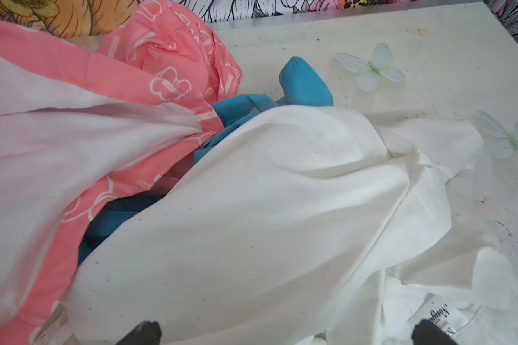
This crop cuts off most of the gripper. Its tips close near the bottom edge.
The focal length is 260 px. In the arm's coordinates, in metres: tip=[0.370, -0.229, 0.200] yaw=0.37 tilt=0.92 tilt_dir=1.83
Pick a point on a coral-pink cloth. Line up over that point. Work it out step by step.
Coral-pink cloth: at (55, 127)
Going straight down, the gripper lands at: (270, 334)
Offset right in the image ~ -0.141 m
Offset up in the image ~ 0.114 m
Image right, in the arm's axes = (cos(yaw), sin(yaw)) = (cos(0.37), sin(0.37)) = (0.932, 0.362)
Image up, in the arm's axes = (-sin(yaw), cos(yaw)) = (-0.362, 0.932)
Move = offset right * image right + offset up * image up = -0.141 * (0.932, 0.362) + 0.114 * (-0.362, 0.932) = (-0.173, 0.055) m
Goal = tip + move = (0.370, -0.229) + (-0.173, 0.055) = (0.197, -0.174) m
Distance to move = sqrt((-0.173)**2 + 0.055**2) = 0.182 m
Lined up before the move (within 0.02 m)? 0.182 >= 0.02, so no
